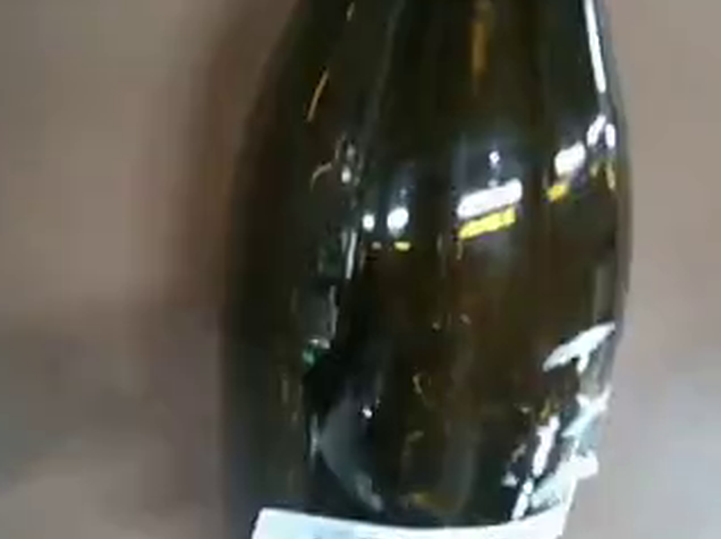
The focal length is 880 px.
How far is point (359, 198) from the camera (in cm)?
15.1
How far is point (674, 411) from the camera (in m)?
0.358
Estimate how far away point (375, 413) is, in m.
0.163
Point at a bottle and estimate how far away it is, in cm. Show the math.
Pixel: (427, 293)
Edge pixels: (232, 228), (626, 228)
Span in the image = 626 − 232 = 394 px
Actual span ≈ 7.4 cm
Distance from the camera = focal length × actual span ÷ span in the image = 880 × 7.4 ÷ 394 = 16.5 cm
